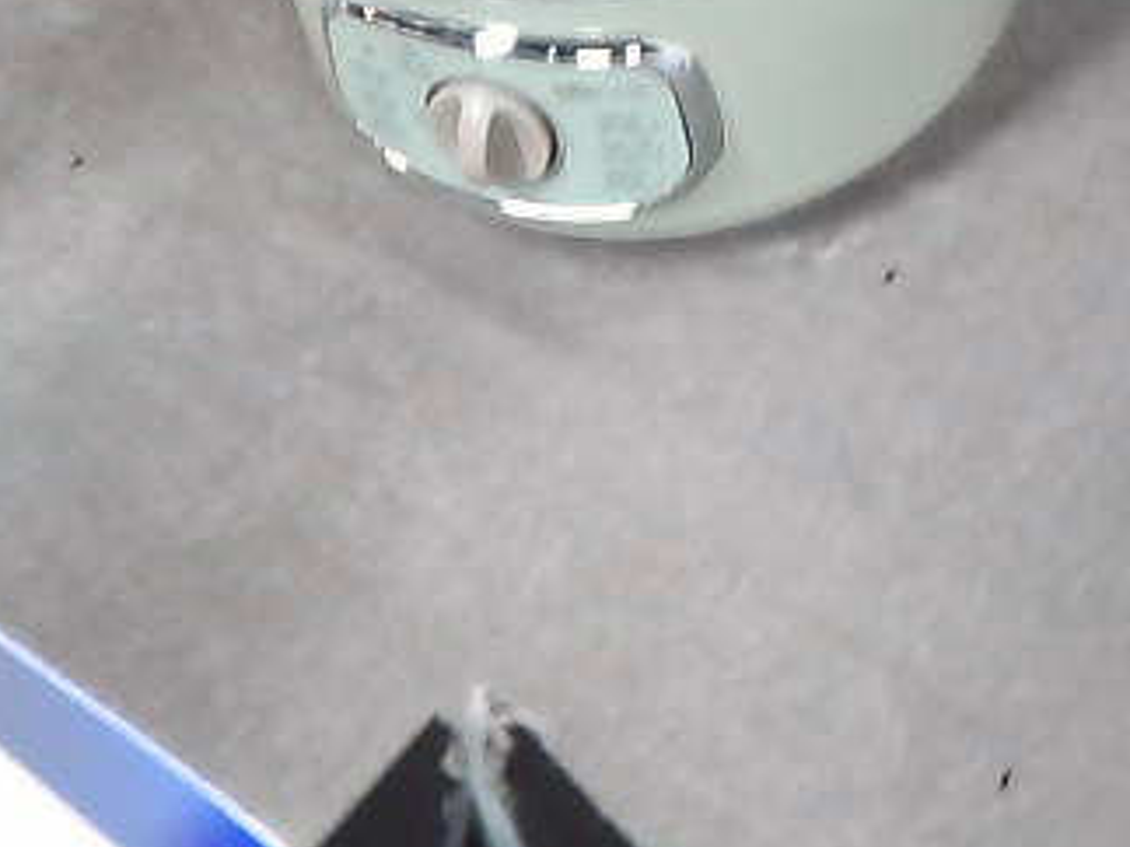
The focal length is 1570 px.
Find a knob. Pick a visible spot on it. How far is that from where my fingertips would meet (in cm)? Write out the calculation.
Where the fingertips would meet: pixel (488, 754), depth: about 13.4 cm
Knob: pixel (498, 138), depth: about 43.9 cm
Ahead = object depth - fingertip depth = 43.9 - 13.4 = 30.5 cm
Right of the fingertips: about 0.3 cm
Down from the fingertips: about -11.3 cm
Total distance = sqrt(ahead^2 + right^2 + down^2) = sqrt(30.5^2 + 0.3^2 + (-11.3)^2) = 32.5 cm
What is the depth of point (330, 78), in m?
0.49
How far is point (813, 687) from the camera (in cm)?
44.5
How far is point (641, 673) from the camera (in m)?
0.46
